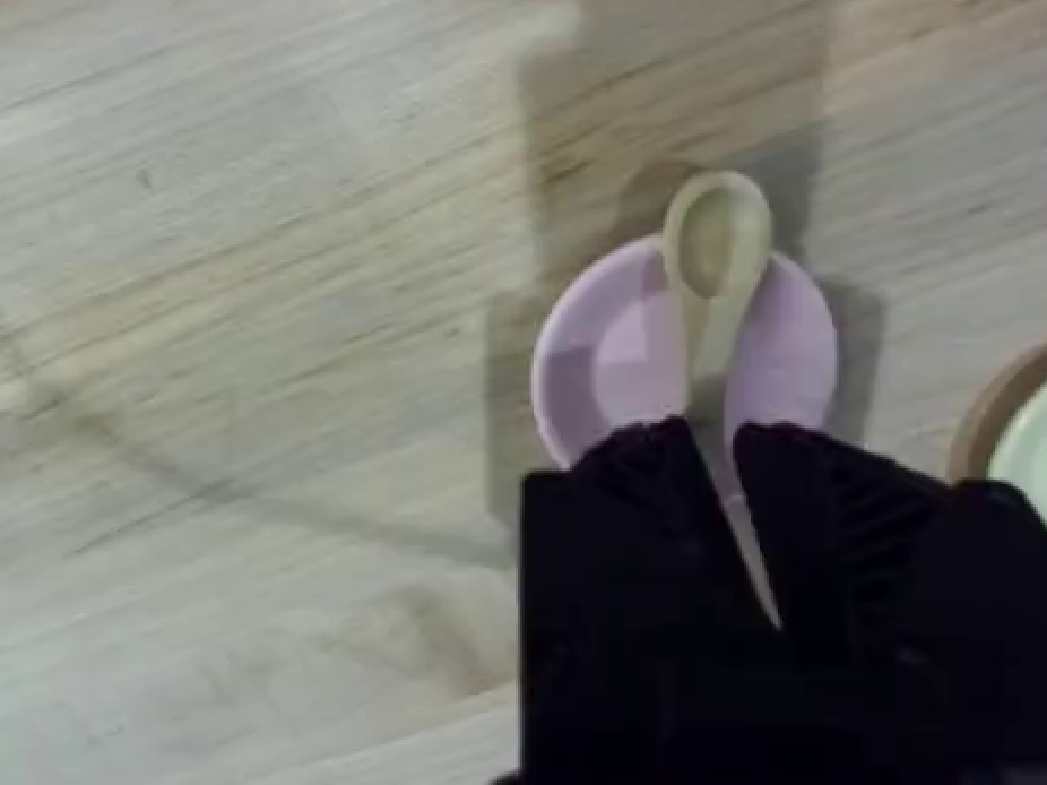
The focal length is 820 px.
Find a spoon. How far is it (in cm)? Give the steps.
Position in the image: (717, 243)
Edges: (716, 173), (716, 419)
Size in pixels = 419 - 173 = 246 px
Physical size ≈ 6.2 cm
Depth = focal length * physical size / size in pixels = 820 * 6.2 / 246 = 20.7 cm
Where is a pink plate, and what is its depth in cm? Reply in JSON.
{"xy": [607, 351], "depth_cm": 21.6}
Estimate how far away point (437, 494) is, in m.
0.23
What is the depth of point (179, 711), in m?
0.26
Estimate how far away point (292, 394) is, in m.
0.22
